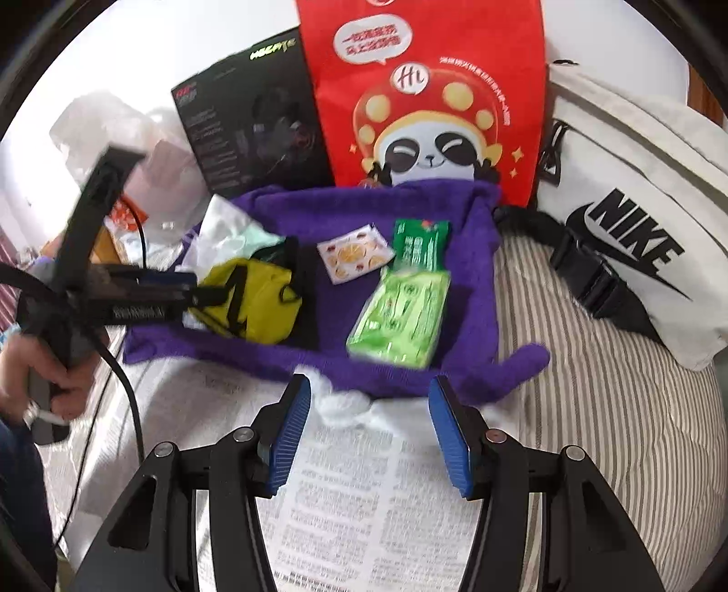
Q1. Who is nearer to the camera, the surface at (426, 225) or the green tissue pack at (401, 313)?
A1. the green tissue pack at (401, 313)

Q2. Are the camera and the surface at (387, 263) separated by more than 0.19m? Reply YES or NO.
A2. YES

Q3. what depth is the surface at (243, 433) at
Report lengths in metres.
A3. about 0.073m

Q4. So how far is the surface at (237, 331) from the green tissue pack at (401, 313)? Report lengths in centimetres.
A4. about 12.8cm

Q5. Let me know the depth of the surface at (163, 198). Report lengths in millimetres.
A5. about 309mm

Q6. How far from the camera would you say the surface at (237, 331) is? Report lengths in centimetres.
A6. about 20.3cm

